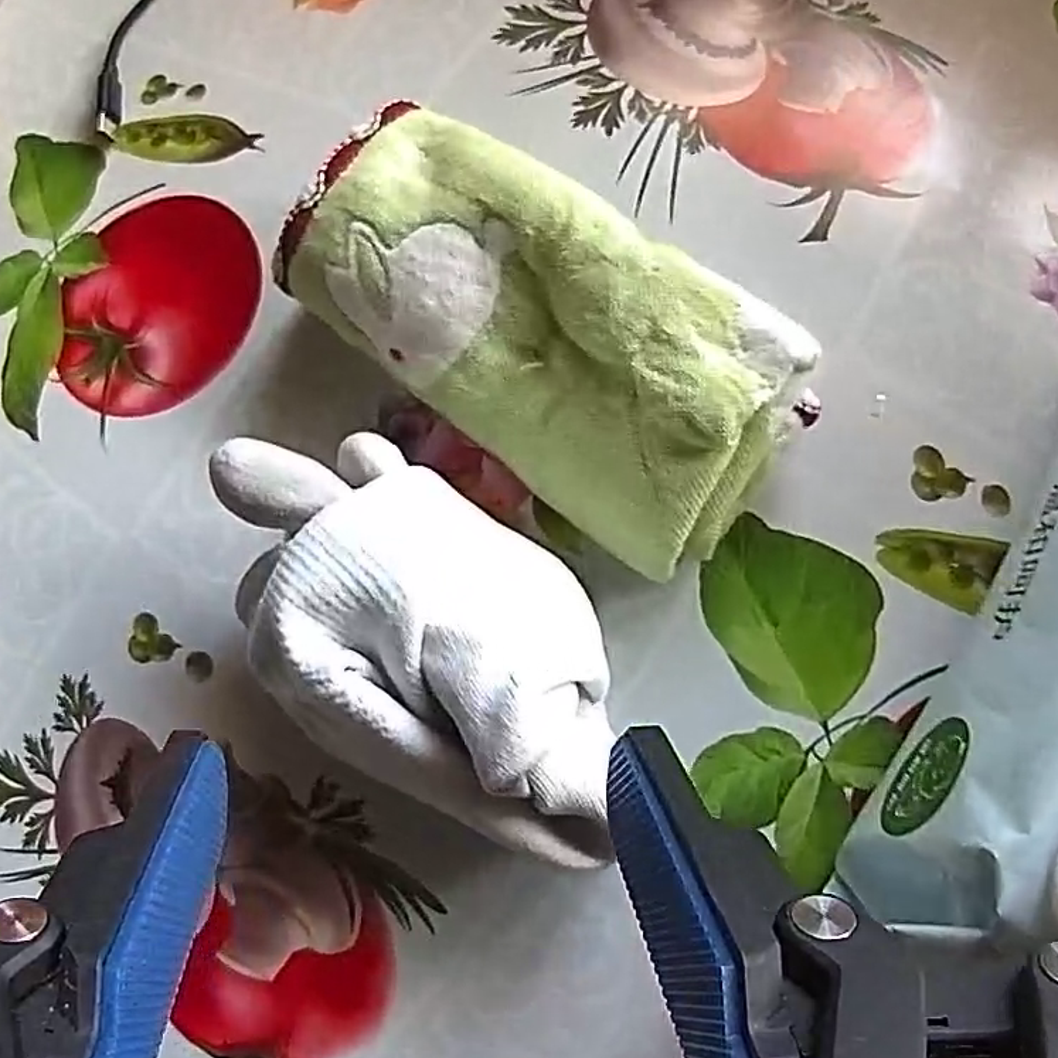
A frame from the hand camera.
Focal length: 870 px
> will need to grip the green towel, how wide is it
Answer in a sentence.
That'd be about 2.2 inches.
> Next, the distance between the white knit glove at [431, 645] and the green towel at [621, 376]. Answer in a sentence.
They're about 2.4 inches apart.
